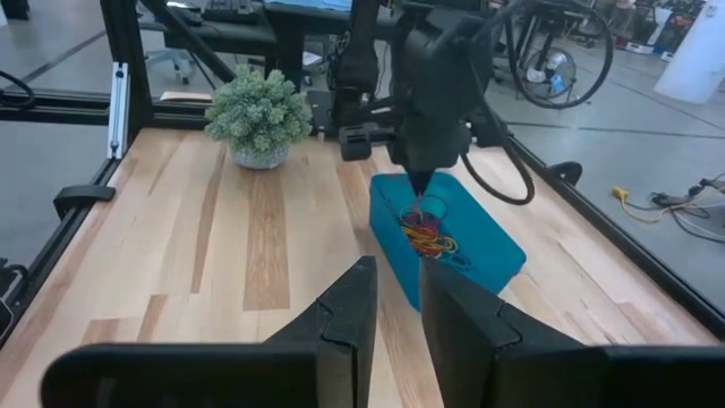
How far into the scene is point (68, 137), counting from the camera?
Answer: The camera sees point (68, 137) at a depth of 1.9ft.
Does point (676, 280) sit beyond the 0.9ft mark from the camera? Reply YES or NO.
Answer: YES
I'd like the distance from the camera to point (69, 34).
Answer: The camera's distance to point (69, 34) comes out to 11.3ft.
checking depth order, point (82, 105) or point (644, 76) nearer the camera?
Answer: Of point (644, 76) and point (82, 105), the one nearer the lens is point (82, 105).
Which is at a greater distance from the camera, point (667, 260) or point (502, 108)?
Answer: Of point (667, 260) and point (502, 108), the more remote from the camera is point (502, 108).
Can you estimate how far point (82, 105) is from point (667, 260)?
Answer: Between point (667, 260) and point (82, 105), the distance is 8.8ft.
Tell me the distance between point (676, 280) and point (644, 76).
Answer: Between point (676, 280) and point (644, 76), the distance is 17.0ft.
